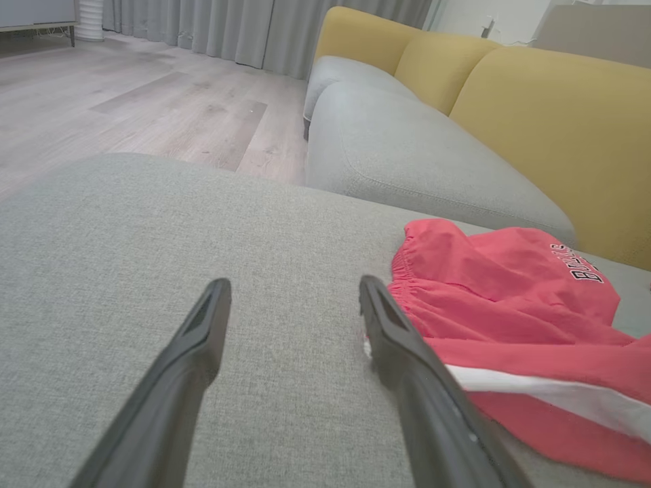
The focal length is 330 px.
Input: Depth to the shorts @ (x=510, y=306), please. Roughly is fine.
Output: It's roughly 26 cm from the lens.
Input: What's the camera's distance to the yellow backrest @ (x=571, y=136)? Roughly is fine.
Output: That's 92 cm.
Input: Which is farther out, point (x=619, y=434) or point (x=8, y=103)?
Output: My answer is point (x=8, y=103).
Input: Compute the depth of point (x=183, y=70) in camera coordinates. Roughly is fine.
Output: 248 cm, roughly.
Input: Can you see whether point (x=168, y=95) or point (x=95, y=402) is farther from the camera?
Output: Probably point (x=168, y=95).
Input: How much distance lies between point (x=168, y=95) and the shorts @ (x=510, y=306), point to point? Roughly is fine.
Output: It comes to 213 cm.
